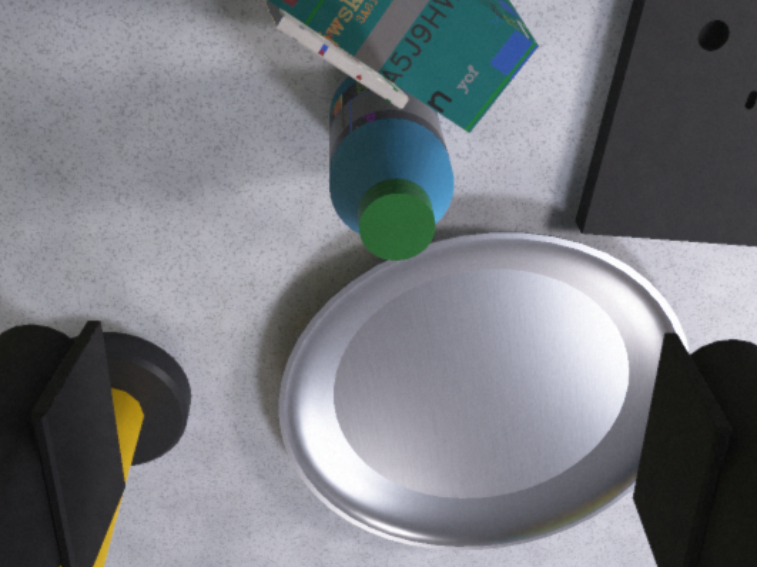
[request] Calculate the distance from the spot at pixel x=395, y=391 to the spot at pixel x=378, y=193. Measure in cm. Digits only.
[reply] 21.9
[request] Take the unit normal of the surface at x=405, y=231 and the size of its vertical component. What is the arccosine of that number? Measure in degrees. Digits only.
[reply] 0
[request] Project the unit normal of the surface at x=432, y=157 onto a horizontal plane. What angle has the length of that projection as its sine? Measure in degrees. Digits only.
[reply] 59
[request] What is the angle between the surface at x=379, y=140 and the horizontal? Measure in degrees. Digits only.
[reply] 59
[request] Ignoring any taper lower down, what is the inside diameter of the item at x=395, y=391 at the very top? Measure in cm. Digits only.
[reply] 23.8
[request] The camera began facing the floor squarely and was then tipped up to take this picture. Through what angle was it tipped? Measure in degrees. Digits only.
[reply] 33
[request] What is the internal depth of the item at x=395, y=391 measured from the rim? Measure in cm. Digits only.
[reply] 1.6
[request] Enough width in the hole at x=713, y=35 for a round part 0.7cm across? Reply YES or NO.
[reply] YES
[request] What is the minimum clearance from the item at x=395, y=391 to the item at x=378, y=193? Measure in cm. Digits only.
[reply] 4.2
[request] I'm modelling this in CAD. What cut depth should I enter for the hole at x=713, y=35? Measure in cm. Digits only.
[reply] 0.9
